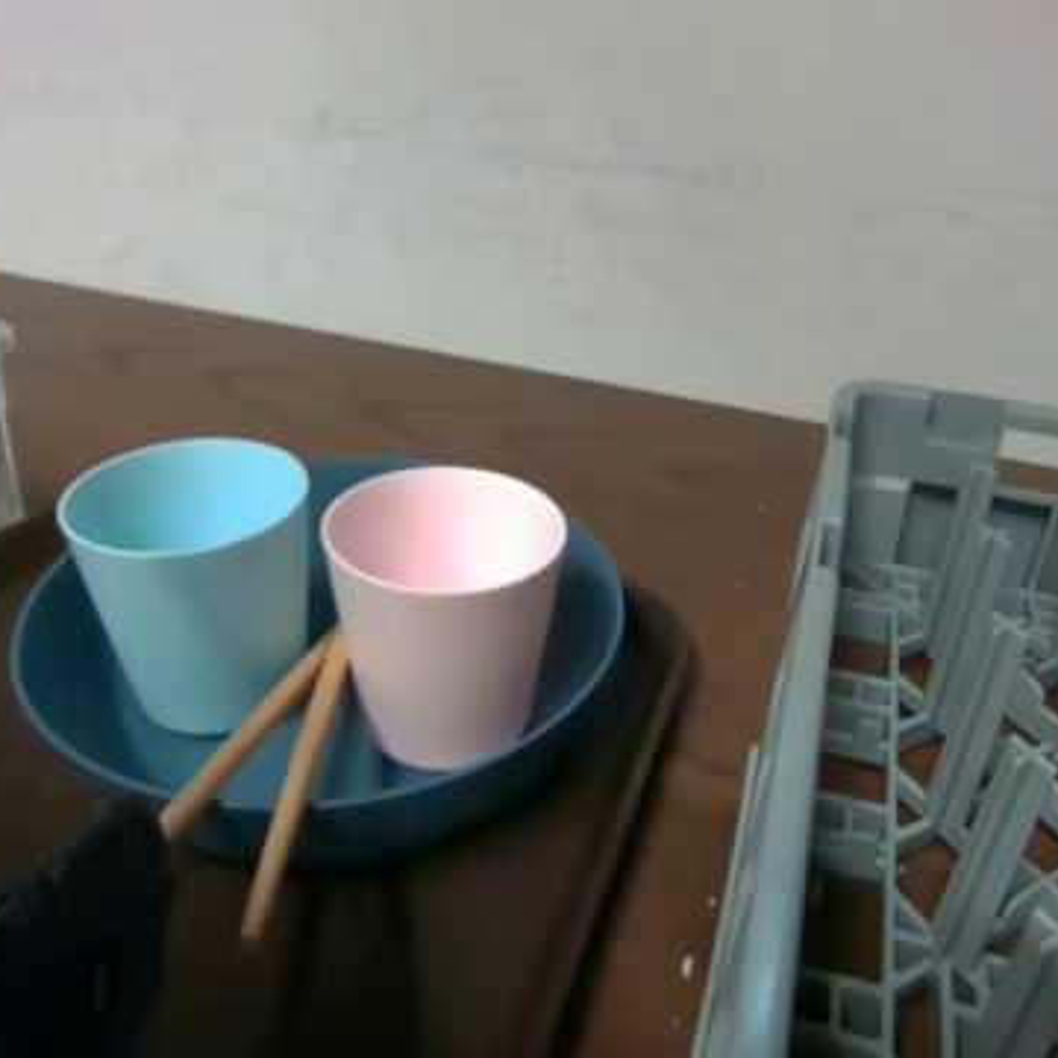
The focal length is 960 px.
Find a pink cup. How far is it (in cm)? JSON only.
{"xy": [445, 533], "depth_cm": 32.7}
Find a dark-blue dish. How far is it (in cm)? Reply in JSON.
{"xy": [386, 806], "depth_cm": 26.5}
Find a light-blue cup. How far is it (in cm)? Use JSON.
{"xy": [183, 515], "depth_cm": 33.2}
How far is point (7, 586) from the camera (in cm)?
39.6
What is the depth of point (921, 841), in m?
0.30
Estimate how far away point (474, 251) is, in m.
0.62
